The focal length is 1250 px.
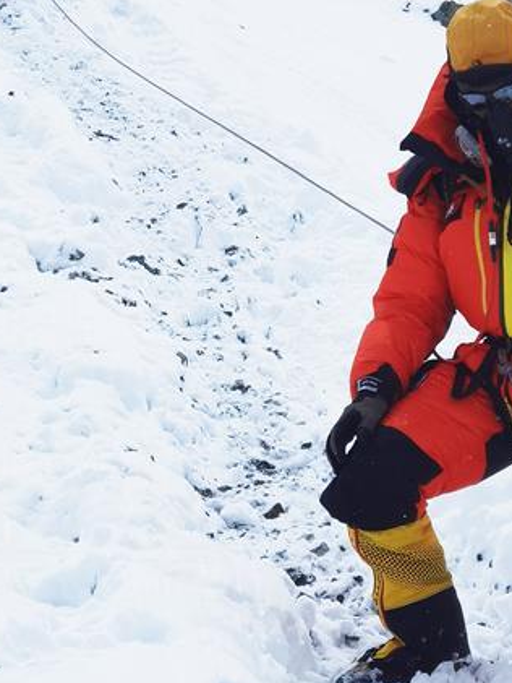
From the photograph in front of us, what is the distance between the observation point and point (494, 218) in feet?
13.2

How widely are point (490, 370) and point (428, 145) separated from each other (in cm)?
76

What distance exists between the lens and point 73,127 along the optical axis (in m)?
8.64

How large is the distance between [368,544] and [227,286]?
339cm

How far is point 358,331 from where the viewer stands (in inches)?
268

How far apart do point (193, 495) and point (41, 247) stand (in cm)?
233

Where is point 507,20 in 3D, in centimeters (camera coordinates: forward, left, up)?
(383, -76, 96)

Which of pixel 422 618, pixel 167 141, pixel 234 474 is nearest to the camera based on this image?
pixel 422 618

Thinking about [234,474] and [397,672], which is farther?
[234,474]

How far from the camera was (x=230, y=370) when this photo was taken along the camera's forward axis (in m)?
6.42

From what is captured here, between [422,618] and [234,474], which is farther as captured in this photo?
[234,474]

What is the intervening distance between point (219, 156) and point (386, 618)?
17.5ft

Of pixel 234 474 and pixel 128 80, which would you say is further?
pixel 128 80

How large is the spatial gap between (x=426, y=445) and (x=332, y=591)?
3.44 feet

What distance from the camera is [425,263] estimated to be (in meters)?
4.31

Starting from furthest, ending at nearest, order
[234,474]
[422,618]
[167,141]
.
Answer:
[167,141]
[234,474]
[422,618]

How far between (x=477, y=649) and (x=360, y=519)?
784 mm

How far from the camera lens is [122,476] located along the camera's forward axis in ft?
15.8

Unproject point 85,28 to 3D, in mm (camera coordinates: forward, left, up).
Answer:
(11291, 1524, 2778)

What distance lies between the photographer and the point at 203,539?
4750 mm

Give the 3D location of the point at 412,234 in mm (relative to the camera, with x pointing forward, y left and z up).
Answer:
(4331, -537, 365)

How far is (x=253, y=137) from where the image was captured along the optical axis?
9397 millimetres

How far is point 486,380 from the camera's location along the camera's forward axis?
4.12m
